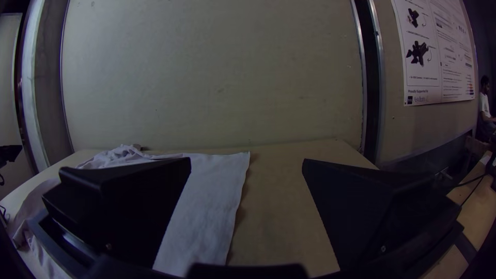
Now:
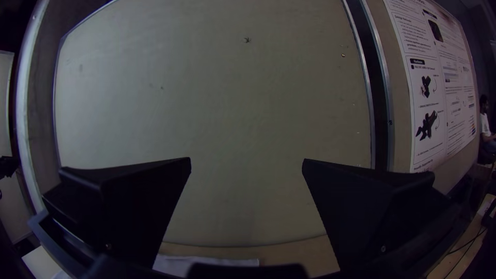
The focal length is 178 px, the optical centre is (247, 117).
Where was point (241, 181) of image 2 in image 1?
[235, 69]
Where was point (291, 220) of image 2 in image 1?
[285, 116]
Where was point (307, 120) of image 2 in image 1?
[295, 18]
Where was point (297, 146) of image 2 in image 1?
[287, 39]
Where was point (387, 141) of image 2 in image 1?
[376, 51]
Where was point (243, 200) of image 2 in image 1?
[236, 89]
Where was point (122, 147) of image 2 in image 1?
[126, 56]
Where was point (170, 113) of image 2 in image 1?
[175, 17]
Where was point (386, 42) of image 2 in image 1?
out of view
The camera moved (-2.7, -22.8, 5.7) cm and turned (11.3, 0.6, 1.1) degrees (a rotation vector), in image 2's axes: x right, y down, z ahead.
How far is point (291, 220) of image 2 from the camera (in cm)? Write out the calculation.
In image 1: (285, 116)
Lens distortion: too large to triangulate
Estimated depth ≈ 48.9 cm
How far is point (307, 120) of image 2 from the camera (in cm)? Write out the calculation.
In image 1: (295, 18)
Lens distortion: too large to triangulate
Estimated depth ≈ 49.0 cm
